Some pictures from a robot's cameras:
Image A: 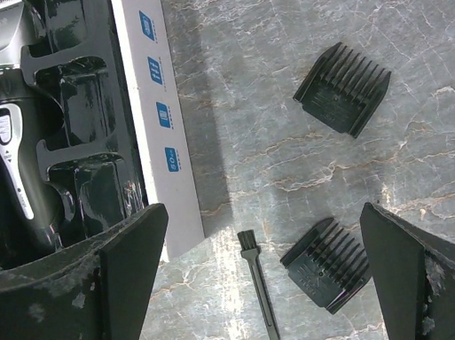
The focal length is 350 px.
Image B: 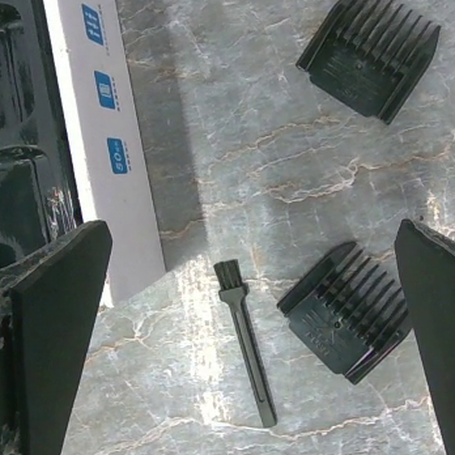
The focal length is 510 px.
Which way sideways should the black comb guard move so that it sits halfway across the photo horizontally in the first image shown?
Left.
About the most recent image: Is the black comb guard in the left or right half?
Right.
